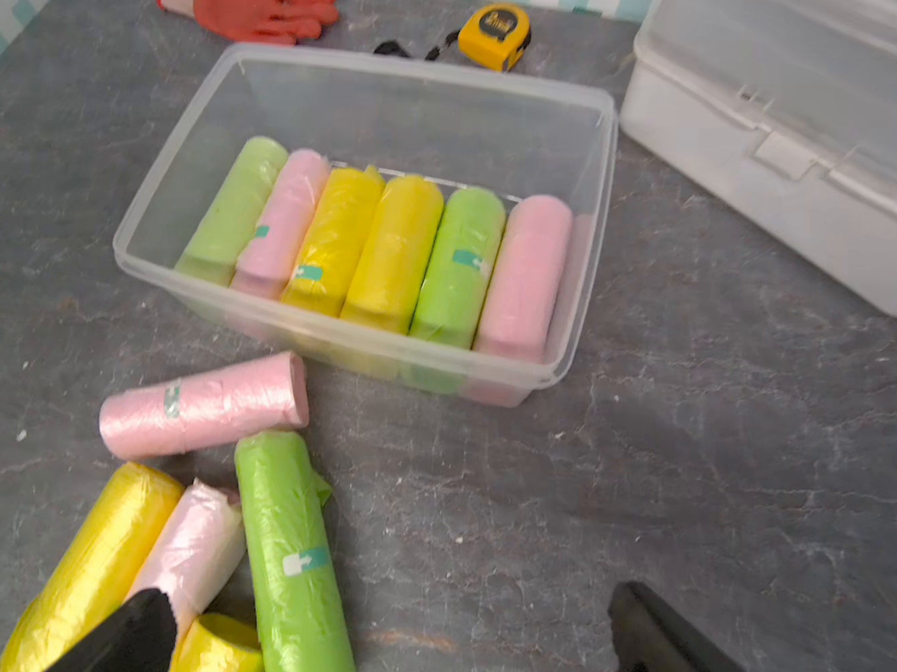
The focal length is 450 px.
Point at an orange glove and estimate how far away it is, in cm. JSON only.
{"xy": [246, 8], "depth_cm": 50.3}
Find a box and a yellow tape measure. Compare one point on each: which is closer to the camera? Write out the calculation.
Box: at (520, 112), depth ~ 32.3 cm
Yellow tape measure: at (493, 36), depth ~ 42.7 cm
Compare the depths: 32.3 < 42.7
Closer: box
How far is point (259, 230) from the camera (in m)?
0.349
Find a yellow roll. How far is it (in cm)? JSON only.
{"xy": [89, 585], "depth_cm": 27.1}
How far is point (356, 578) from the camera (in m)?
0.295
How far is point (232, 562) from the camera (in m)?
0.288
